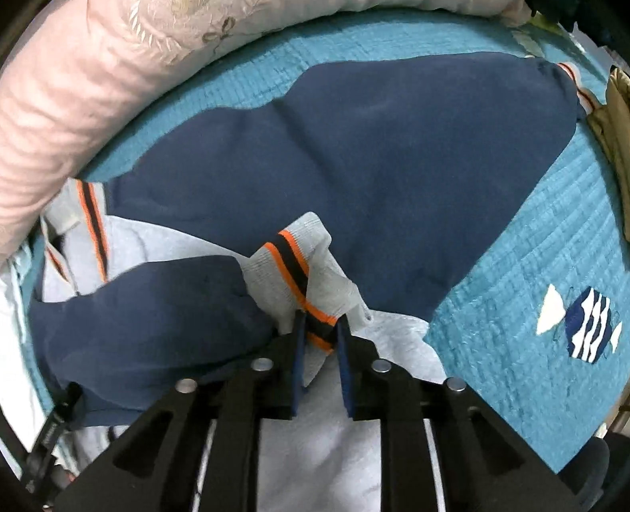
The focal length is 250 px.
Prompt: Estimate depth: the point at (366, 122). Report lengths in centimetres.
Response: 14.9cm

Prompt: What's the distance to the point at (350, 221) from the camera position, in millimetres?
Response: 148mm

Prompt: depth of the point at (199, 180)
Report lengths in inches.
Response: 6.1in

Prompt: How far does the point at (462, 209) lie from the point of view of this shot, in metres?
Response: 0.144m

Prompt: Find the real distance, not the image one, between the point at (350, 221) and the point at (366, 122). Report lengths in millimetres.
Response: 71mm

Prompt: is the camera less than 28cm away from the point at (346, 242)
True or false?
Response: true

